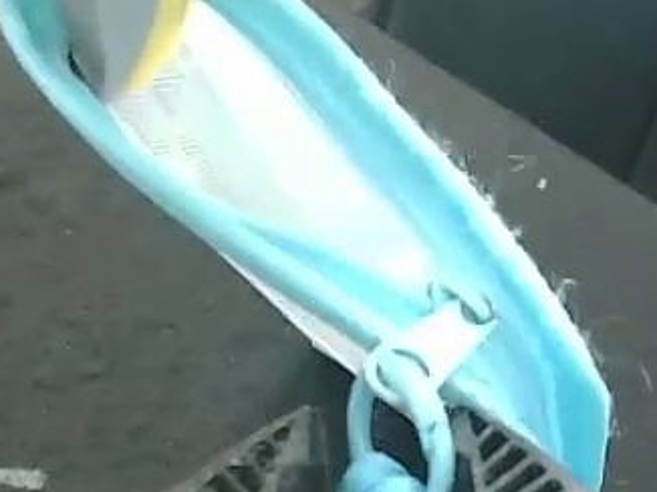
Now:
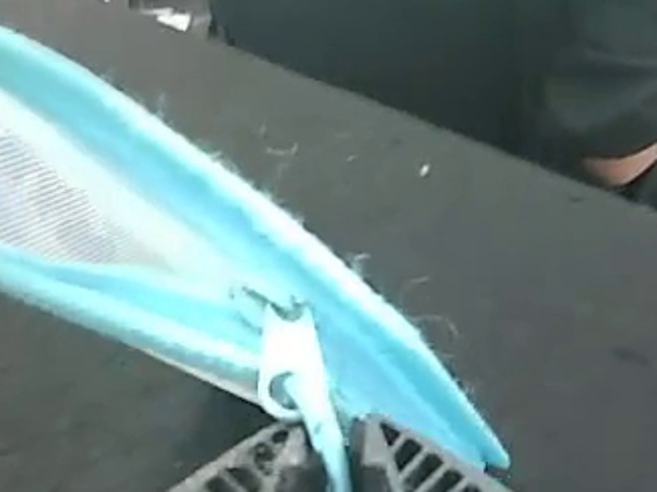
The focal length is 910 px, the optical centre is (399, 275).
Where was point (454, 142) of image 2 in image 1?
[576, 162]
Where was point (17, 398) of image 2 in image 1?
[119, 325]
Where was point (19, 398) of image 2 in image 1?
[121, 325]
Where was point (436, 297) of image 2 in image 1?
hidden
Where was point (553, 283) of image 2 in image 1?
out of view
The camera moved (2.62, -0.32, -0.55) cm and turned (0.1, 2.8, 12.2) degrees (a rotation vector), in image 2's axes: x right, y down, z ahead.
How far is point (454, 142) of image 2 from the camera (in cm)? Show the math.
Same point in image 1: (576, 162)
Lens distortion: small
With the camera's turn undone = (576, 162) rotated by (-0.1, -2.8, -12.2) degrees = (503, 135)
Disparity in x = 503 - 454 = 49 px
Pixels from centre = 503 - 399 = 104 px
Depth = (focal length * move right - pixels from centre * move ahead) / disparity = (910 * 2.62 - 104 * (-0.55)) / 49 = (2384.2 - (-57.2)) / 49 = 2441.4 / 49 = 49.8 cm
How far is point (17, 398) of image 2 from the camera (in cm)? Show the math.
Same point in image 1: (119, 325)
Lens distortion: small
With the camera's turn undone = (119, 325) rotated by (-0.1, -2.8, -12.2) degrees = (87, 391)
Disparity in x = 87 - 17 = 70 px
Pixels from centre = 87 - 399 = -312 px
Depth = (focal length * move right - pixels from centre * move ahead) / disparity = (910 * 2.62 - (-312) * (-0.55)) / 70 = (2384.2 - 171.6) / 70 = 2212.6 / 70 = 31.6 cm
